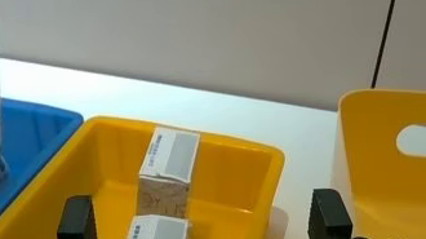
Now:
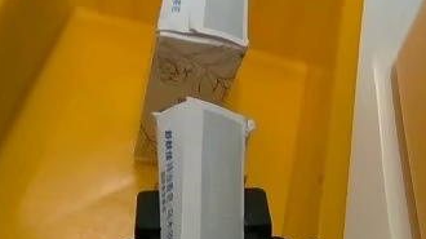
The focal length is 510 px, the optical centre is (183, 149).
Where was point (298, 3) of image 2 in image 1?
[244, 170]
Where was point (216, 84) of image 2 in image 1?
[176, 209]
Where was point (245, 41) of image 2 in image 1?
[188, 181]
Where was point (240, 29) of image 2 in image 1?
[186, 174]
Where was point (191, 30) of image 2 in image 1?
[157, 174]
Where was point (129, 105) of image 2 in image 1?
hidden
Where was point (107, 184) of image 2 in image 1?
out of view
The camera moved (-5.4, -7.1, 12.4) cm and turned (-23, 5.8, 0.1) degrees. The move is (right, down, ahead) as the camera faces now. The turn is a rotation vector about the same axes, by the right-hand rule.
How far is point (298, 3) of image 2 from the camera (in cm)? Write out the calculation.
In image 1: (244, 170)
Lens distortion: small
Corrected for the turn = (244, 170) rotated by (23, -5.8, -0.1) degrees = (194, -43)
Shift in x = 194 - 298 = -104 px
Pixels from centre = 194 - 183 = 11 px
Depth = (focal length * move right - pixels from centre * move ahead) / shift = (510 * (-5.4) - 11 * 12.4) / (-104) = (-2754 - 136.4) / (-104) = -2890.4 / (-104) = 27.8 cm
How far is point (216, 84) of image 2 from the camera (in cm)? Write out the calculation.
In image 1: (176, 209)
Lens distortion: small
Corrected for the turn = (176, 209) rotated by (23, -5.8, -0.1) degrees = (122, 0)
Shift in x = 122 - 216 = -94 px
Pixels from centre = 122 - 183 = -61 px
Depth = (focal length * move right - pixels from centre * move ahead) / shift = (510 * (-5.4) - (-61) * 12.4) / (-94) = (-2754 - (-756.4)) / (-94) = -1997.6 / (-94) = 21.3 cm
